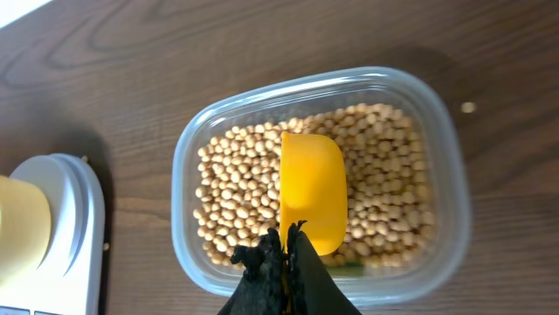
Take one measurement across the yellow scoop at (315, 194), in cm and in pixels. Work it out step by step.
True span: about 3.0 cm
Opposite edges: (279, 194), (347, 194)
Apparent span = 347 - 279 = 68 px
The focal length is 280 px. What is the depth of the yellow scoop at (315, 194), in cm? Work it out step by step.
Distance from the camera = focal length * true span / apparent span = 280 * 3.0 / 68 = 12.4 cm
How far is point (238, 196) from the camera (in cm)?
18.5
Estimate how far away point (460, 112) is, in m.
0.193
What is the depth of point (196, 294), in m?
0.244
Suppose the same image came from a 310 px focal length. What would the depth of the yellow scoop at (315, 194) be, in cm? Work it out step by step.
Distance from the camera = focal length * true span / apparent span = 310 * 3.0 / 68 = 13.7 cm
